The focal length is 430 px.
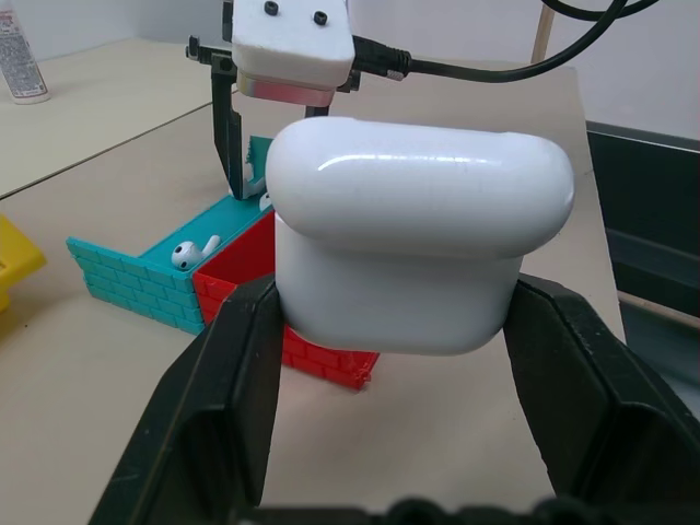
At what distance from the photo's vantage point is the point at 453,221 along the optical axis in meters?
0.067

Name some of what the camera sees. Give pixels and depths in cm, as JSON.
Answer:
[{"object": "white case", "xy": [405, 246], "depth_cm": 7.1}]

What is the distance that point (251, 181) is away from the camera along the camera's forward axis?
28.5 cm

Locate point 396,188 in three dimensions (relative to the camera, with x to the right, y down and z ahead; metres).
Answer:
(0.008, -0.012, 0.066)

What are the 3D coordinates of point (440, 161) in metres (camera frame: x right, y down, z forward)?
(0.014, -0.016, 0.067)

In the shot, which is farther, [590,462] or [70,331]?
[70,331]

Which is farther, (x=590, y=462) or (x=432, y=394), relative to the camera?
(x=432, y=394)

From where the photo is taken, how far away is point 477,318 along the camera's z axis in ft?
0.281

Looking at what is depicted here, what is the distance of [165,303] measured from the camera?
18.1 centimetres

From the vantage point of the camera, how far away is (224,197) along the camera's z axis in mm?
280

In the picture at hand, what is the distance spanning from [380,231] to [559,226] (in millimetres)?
29

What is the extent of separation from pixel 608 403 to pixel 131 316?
190 mm

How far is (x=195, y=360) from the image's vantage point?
0.067m

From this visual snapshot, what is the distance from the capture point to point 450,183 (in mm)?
66

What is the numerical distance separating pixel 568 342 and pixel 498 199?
0.084ft

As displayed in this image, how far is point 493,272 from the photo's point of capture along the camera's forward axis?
0.081 meters

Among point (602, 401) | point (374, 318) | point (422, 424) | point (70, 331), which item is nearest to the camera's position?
point (602, 401)
